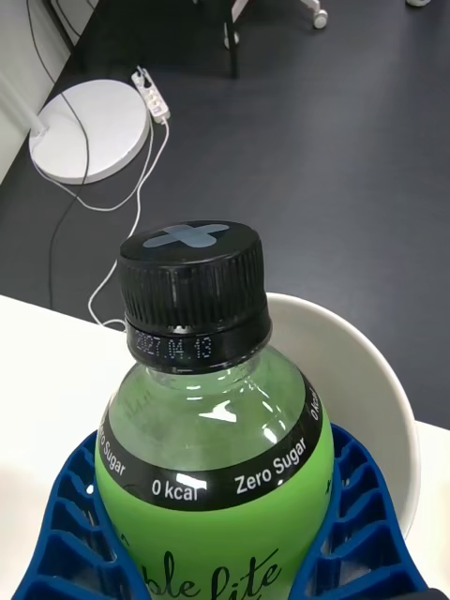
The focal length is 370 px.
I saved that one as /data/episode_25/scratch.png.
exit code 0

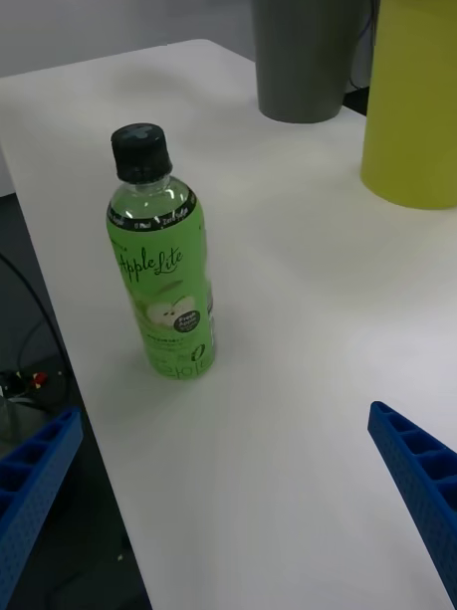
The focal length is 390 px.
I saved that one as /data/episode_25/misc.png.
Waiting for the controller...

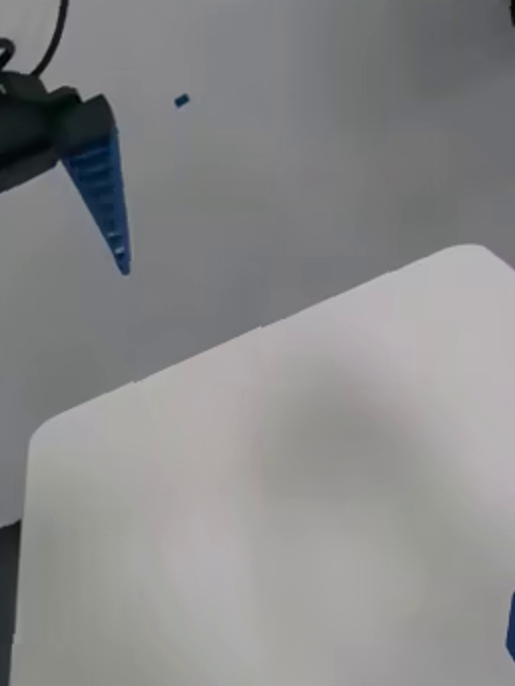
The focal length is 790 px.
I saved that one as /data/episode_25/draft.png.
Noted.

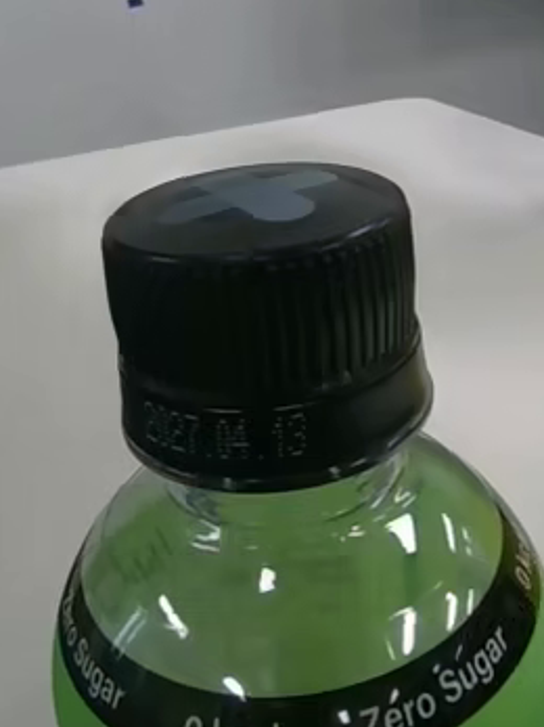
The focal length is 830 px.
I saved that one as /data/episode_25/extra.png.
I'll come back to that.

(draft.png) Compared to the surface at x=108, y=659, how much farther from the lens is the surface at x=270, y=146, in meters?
1.10 meters
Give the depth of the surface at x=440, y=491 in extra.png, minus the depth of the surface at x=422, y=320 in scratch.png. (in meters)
-1.06 meters
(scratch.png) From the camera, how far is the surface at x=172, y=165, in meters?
1.52 meters
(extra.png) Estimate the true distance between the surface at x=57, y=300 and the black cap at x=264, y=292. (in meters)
0.56 meters
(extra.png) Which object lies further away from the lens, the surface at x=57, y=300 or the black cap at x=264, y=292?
the surface at x=57, y=300
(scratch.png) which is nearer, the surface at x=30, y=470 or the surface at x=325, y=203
the surface at x=30, y=470
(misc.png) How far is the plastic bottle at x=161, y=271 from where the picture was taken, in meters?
0.25 meters
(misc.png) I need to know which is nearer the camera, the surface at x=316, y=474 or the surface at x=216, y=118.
the surface at x=316, y=474
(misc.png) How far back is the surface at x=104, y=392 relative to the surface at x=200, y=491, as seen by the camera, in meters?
0.06 meters
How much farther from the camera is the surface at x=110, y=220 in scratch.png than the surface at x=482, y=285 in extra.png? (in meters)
0.92 meters
